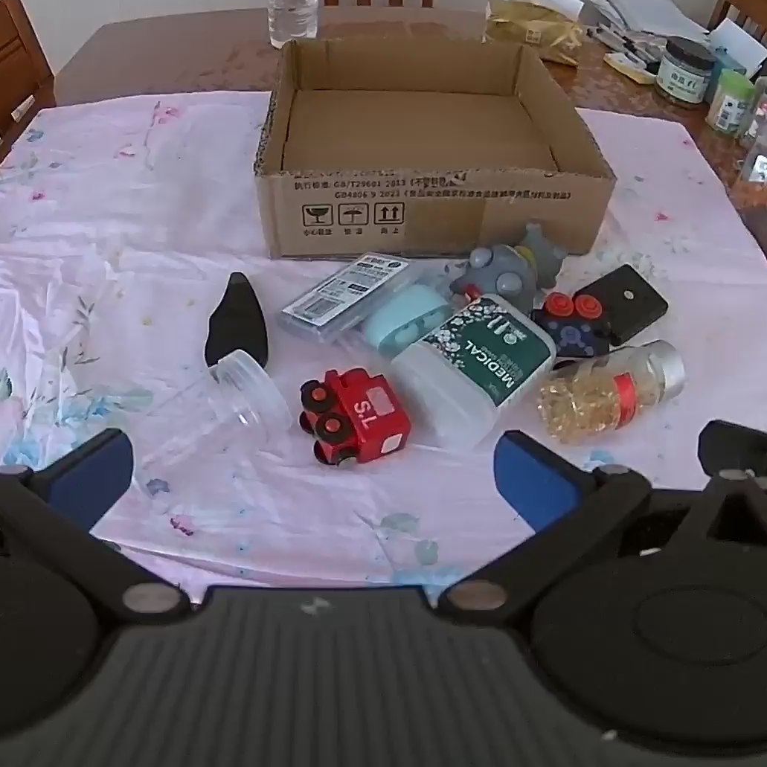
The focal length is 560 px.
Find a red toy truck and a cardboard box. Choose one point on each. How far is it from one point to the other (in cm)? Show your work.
Red toy truck: at (355, 416), depth: about 29.1 cm
Cardboard box: at (393, 144), depth: about 47.9 cm
Offset across the image: about 20.8 cm
Depth offset = 47.9 - 29.1 = 18.8 cm
Total distance = sqrt(offset across the image^2 + depth offset^2) = sqrt(20.8^2 + 18.8^2) = 28.0 cm
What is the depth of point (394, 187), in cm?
35.2
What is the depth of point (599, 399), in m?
0.275
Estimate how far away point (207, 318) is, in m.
0.374
